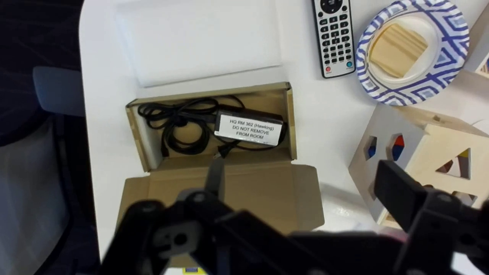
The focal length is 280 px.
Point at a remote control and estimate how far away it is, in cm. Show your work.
Pixel: (335, 34)
Endpoints: (318, 39), (352, 35)
Size in the image = sqrt((352 - 318)**2 + (39 - 35)**2) = 34 px
Real size ~ 4.9 cm
Depth = focal length * real size / size in the image = 280 * 4.9 / 34 = 40.4 cm
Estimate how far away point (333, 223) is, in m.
0.550
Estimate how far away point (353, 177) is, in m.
0.480
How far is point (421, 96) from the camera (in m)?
0.413
